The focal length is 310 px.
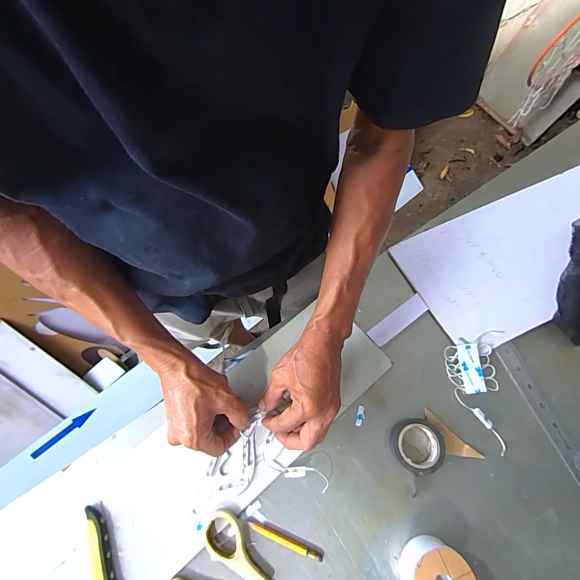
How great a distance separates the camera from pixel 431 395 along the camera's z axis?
415 mm

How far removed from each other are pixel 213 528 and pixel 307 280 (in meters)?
0.360

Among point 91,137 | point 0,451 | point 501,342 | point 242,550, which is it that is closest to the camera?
point 91,137

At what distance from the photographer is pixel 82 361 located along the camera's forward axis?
107.8 centimetres

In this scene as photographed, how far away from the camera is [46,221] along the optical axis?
0.983 ft

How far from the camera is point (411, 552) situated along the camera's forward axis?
0.348 m

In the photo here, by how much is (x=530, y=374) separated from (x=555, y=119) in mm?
1759

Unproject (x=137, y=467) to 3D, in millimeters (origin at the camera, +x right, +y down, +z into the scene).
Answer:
(-188, 219, 387)

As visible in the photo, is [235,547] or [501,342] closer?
[235,547]

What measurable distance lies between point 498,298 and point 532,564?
0.315 metres

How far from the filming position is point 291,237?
1.193 feet

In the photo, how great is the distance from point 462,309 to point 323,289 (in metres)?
0.229

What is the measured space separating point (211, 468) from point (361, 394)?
0.207 metres

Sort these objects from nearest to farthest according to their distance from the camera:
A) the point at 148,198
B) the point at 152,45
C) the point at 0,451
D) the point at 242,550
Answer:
the point at 152,45 < the point at 148,198 < the point at 242,550 < the point at 0,451

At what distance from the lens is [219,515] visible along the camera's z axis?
35.3cm

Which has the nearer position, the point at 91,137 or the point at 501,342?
the point at 91,137

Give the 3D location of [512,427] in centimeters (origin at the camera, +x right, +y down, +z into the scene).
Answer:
(28.3, 17.5, 39.7)

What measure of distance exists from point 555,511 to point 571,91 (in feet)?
6.131

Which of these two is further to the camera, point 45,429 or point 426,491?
point 45,429

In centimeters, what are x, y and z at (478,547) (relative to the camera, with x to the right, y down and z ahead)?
(21.3, 29.0, 35.0)

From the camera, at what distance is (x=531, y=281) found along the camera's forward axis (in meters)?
0.470

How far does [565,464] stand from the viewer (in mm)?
381

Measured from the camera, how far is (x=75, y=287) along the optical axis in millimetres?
308
